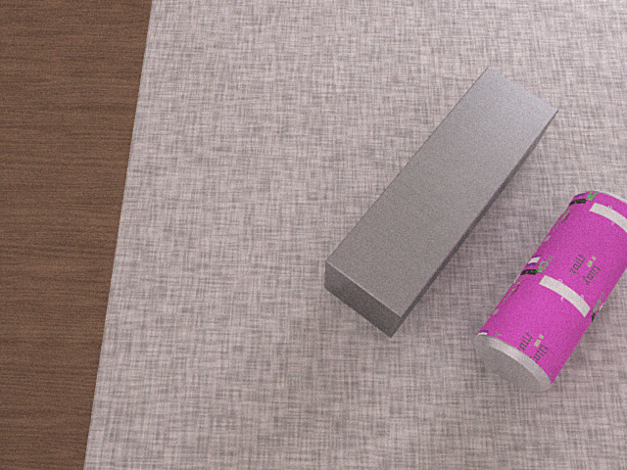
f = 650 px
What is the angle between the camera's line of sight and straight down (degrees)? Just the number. 22
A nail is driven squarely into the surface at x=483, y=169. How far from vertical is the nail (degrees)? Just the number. 0
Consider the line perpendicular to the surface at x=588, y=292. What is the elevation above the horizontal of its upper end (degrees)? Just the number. 63
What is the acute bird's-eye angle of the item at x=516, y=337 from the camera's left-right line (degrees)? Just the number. 52
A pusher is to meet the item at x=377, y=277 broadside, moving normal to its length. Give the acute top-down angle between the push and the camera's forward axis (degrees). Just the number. 52
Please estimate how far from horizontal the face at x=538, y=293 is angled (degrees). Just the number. 28
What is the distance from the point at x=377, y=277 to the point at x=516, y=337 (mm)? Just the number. 90
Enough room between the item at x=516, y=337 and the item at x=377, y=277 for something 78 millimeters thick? no
